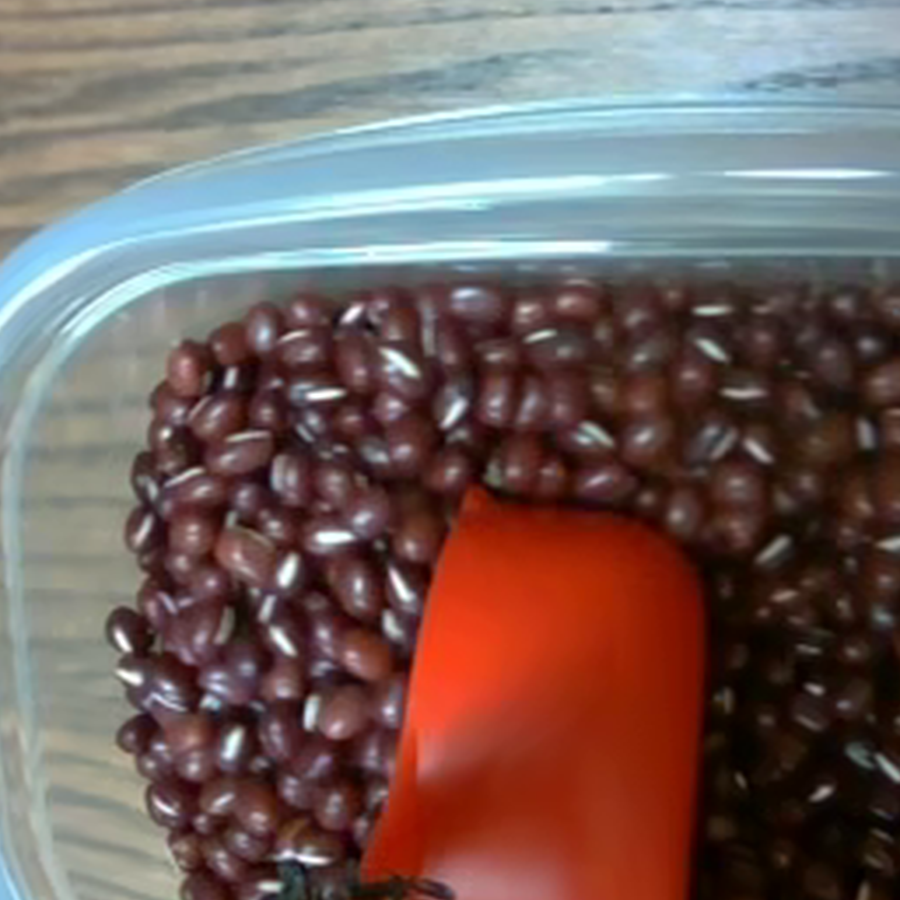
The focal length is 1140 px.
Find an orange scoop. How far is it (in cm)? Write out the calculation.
Pixel: (541, 810)
Edge pixels: (408, 723), (694, 793)
Size in the image = √((694 − 408)² + (793 − 723)²) = 294 px
Actual size ≈ 3.4 cm
Depth = focal length × actual size / size in the image = 1140 × 3.4 / 294 = 13.2 cm
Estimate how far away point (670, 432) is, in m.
0.14
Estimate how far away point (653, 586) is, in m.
0.13
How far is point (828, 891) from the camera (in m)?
0.14
